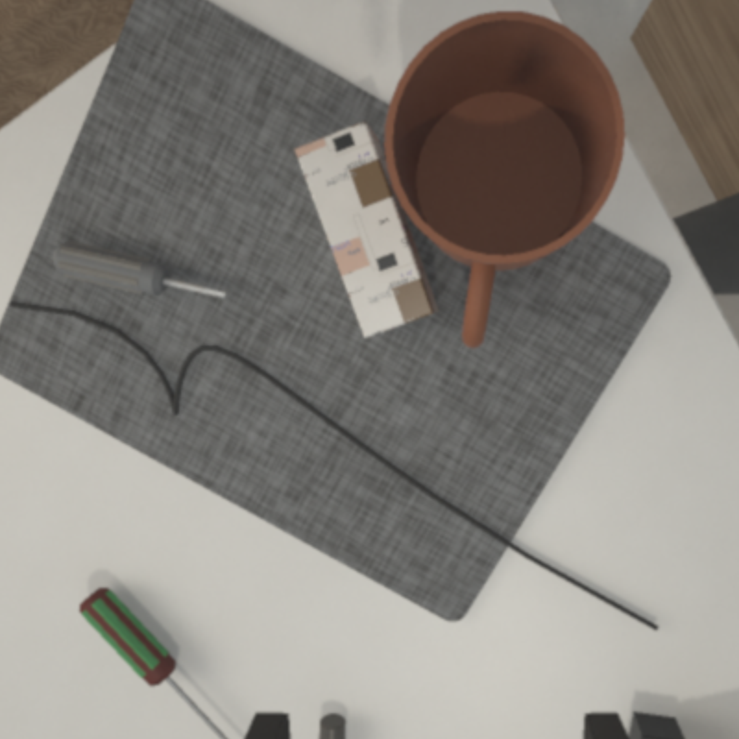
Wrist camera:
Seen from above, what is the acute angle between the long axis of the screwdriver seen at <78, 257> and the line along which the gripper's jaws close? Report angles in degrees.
12 degrees
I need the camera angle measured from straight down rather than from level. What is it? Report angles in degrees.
11 degrees
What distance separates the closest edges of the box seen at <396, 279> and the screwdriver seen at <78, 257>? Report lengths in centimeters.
7 centimetres
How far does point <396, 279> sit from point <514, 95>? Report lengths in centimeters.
11 centimetres
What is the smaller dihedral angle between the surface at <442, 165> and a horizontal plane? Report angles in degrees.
0 degrees
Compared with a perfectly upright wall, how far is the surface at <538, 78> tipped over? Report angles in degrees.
0 degrees
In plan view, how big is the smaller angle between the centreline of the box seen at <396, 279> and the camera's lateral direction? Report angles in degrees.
69 degrees
